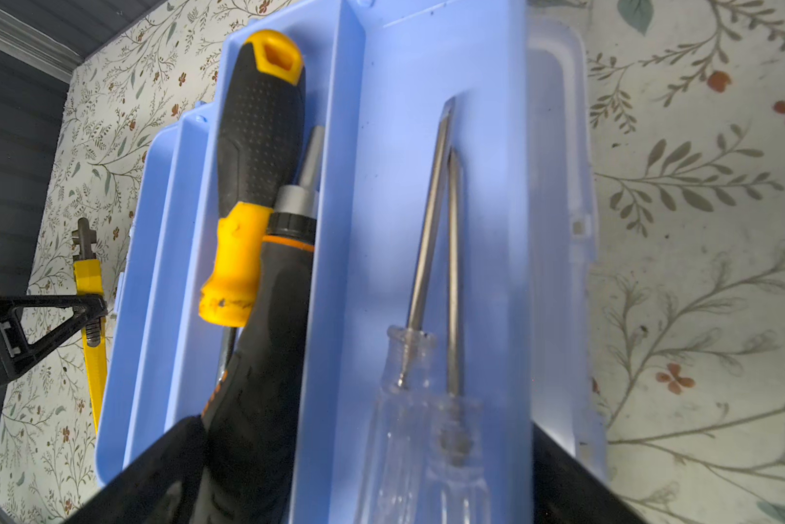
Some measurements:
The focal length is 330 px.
Compared with the fingertips, the black-and-yellow screwdriver handle at (265, 98) sits off to the side by 33 mm left.
The axial distance from the jaws to the black-and-yellow screwdriver handle at (265, 98) is 74 mm.
